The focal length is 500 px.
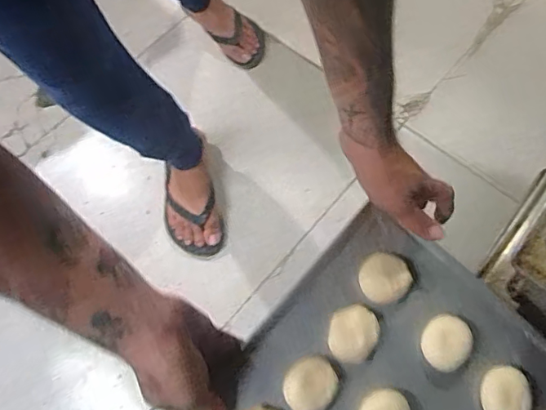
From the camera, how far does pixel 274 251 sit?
0.966 meters

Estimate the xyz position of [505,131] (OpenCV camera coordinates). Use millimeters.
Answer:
(541, -171, 1098)

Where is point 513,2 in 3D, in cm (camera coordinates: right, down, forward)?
(58.0, -48.8, 111.1)

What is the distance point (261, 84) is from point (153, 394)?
2.694ft

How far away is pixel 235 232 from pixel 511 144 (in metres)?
0.633

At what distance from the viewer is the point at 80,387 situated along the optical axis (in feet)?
3.093

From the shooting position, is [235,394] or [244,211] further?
[244,211]

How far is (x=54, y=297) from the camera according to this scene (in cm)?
37.8

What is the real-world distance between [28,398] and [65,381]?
2.54 inches

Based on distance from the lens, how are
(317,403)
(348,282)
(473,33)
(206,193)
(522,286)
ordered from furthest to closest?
(473,33)
(206,193)
(522,286)
(348,282)
(317,403)

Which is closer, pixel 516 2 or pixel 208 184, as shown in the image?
pixel 208 184

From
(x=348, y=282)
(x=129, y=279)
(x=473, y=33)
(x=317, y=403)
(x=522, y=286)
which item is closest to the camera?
(x=129, y=279)

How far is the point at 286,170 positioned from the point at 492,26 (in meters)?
0.600

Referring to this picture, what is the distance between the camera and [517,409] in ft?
1.554

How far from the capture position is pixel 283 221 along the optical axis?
38.93 inches

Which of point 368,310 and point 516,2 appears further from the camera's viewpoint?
point 516,2

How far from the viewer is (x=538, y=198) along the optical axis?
709 millimetres

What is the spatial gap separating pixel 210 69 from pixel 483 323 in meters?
0.843

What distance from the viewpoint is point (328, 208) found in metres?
0.981

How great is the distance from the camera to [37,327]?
100.0cm

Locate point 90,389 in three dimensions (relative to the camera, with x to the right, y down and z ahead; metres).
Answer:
(-0.315, 0.319, 0.935)

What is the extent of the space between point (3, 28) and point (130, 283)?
0.330m

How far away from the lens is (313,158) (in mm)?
1036
